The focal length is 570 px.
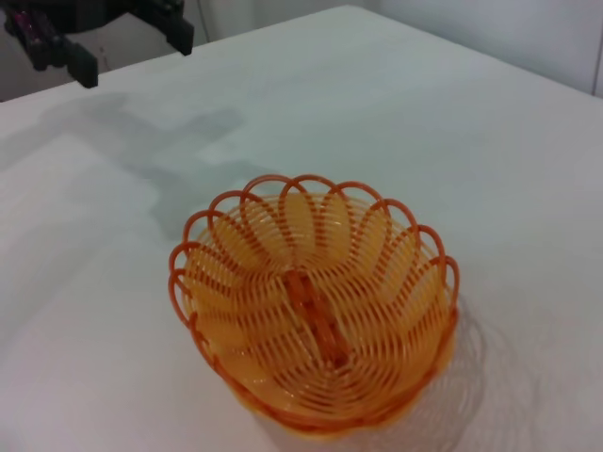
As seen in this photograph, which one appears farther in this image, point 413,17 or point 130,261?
point 413,17

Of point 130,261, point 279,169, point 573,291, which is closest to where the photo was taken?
point 573,291

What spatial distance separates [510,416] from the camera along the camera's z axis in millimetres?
279

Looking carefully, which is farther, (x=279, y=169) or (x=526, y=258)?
(x=279, y=169)

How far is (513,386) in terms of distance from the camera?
0.958ft

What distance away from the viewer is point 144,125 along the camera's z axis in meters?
0.583

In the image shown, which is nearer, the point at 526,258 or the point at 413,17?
the point at 526,258

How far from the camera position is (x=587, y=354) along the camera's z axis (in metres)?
0.303

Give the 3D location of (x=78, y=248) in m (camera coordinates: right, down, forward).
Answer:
(-0.171, 0.015, 0.428)

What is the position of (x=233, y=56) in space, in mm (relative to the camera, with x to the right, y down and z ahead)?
(-93, -214, 716)

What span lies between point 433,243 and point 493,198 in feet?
0.228

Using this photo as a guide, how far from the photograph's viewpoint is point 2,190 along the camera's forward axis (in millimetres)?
508

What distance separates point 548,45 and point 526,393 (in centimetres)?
41.1

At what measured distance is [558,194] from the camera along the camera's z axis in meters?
0.417

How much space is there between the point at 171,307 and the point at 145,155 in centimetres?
21.2

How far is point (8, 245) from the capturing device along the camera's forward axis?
440 mm

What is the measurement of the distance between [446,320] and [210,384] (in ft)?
0.431

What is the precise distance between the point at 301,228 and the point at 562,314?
159 mm

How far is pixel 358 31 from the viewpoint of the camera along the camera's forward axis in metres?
0.738

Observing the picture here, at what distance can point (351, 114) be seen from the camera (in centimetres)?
55.6

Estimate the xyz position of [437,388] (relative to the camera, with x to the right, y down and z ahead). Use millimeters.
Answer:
(67, 83, 296)

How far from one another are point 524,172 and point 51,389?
359 mm

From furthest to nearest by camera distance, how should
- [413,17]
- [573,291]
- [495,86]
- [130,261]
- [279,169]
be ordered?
1. [413,17]
2. [495,86]
3. [279,169]
4. [130,261]
5. [573,291]
